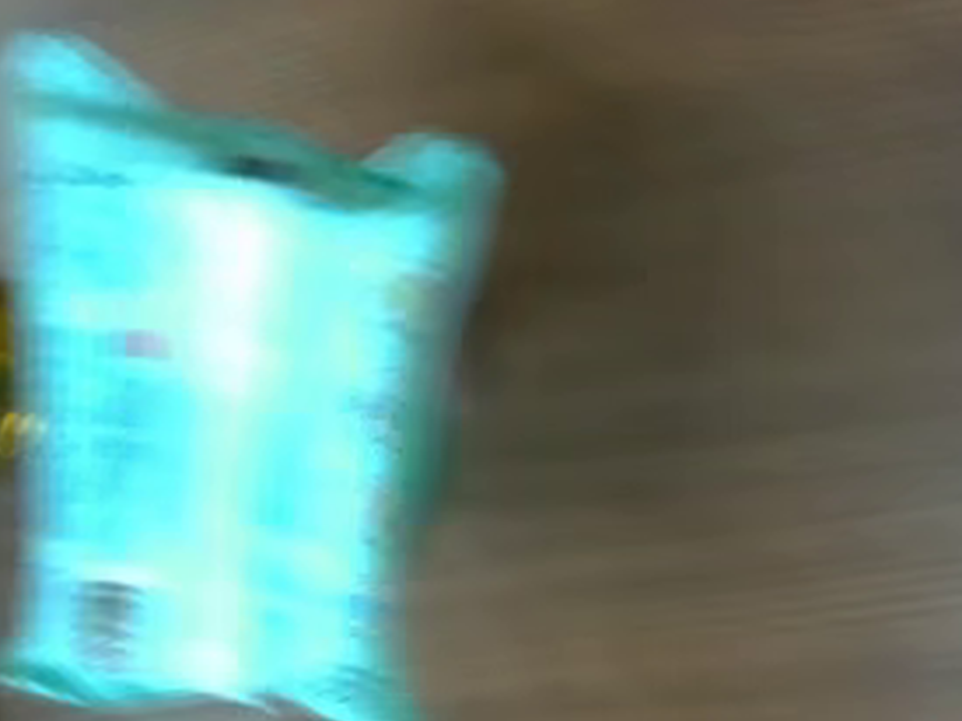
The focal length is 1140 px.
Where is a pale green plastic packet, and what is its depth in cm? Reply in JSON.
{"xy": [246, 264], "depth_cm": 18.5}
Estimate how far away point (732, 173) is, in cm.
27.5
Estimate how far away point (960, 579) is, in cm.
29.0
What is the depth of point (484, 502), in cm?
30.8
